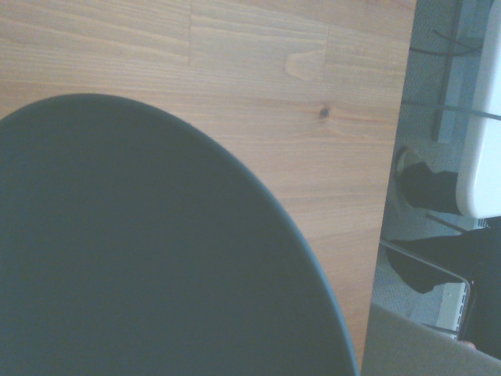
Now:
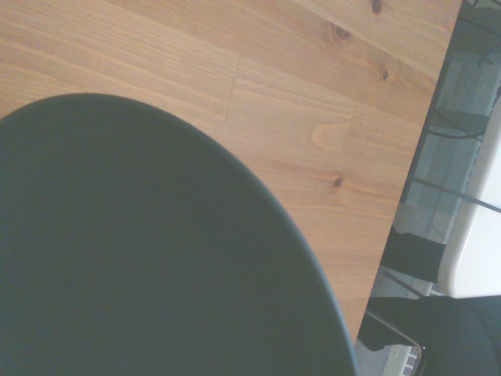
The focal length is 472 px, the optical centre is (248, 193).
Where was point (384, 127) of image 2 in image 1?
[366, 48]
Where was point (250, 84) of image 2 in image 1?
[209, 20]
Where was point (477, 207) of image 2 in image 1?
[487, 120]
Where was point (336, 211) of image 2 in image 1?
[327, 142]
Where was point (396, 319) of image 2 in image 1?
[440, 258]
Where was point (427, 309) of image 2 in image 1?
[470, 243]
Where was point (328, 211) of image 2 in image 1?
[319, 142]
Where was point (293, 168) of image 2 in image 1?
[272, 102]
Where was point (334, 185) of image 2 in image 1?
[321, 115]
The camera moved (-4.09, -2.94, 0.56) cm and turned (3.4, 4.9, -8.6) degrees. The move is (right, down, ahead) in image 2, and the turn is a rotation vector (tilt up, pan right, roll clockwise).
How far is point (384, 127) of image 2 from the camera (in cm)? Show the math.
Match in image 1: (366, 48)
Lens distortion: small
Without the rotation = (366, 48) rotated by (-3.4, -4.9, 8.6) degrees = (340, 96)
Disparity in x = 340 - 384 = -44 px
Pixels from centre = 340 - 248 = 92 px
Depth = (focal length · move right - pixels from centre · move ahead) / disparity = (472 · (-4.09) - 92 · 0.56) / (-44) = (-1930.48 - 51.52) / (-44) = -1982 / (-44) = 45.0 cm
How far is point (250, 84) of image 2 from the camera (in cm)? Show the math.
Match in image 1: (209, 20)
Lens distortion: small
Without the rotation = (209, 20) rotated by (-3.4, -4.9, 8.6) degrees = (193, 43)
Disparity in x = 193 - 250 = -57 px
Pixels from centre = 193 - 248 = -55 px
Depth = (focal length · move right - pixels from centre · move ahead) / disparity = (472 · (-4.09) - (-55) · 0.56) / (-57) = (-1930.48 - (-30.8)) / (-57) = -1899.68 / (-57) = 33.3 cm
